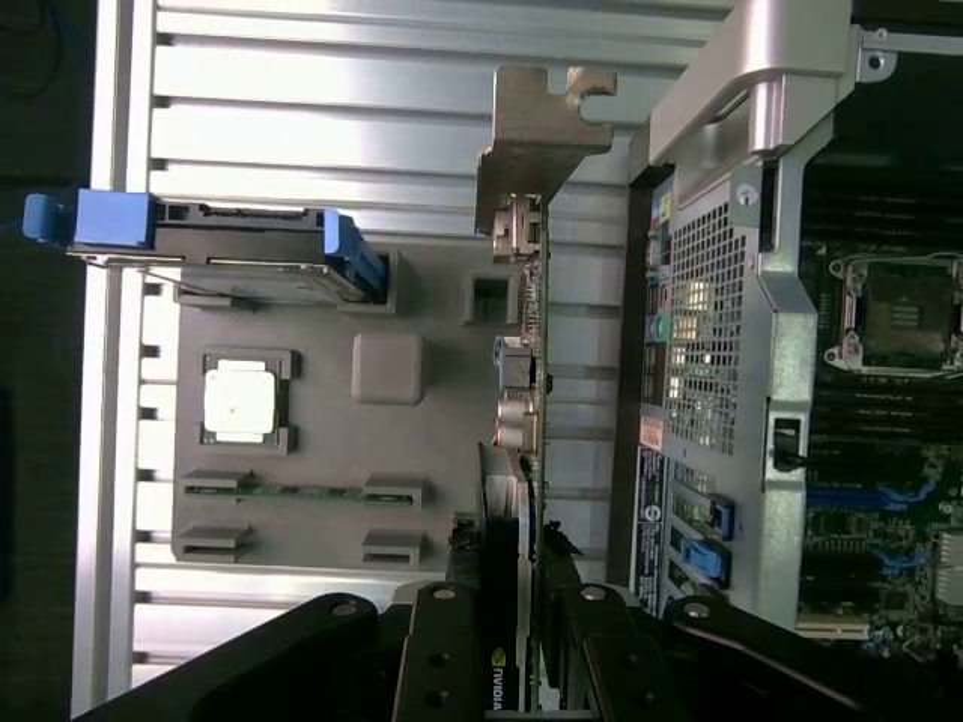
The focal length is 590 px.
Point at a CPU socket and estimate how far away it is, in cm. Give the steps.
Pixel: (900, 304)
Opposite edges: (893, 257), (893, 375)
Size in the image = 375 − 257 = 118 px
True size ≈ 7.4 cm
Depth = focal length × true size ÷ size in the image = 590 × 7.4 ÷ 118 = 37.0 cm
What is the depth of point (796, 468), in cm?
21.9
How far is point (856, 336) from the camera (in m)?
0.369
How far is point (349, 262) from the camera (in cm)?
24.7
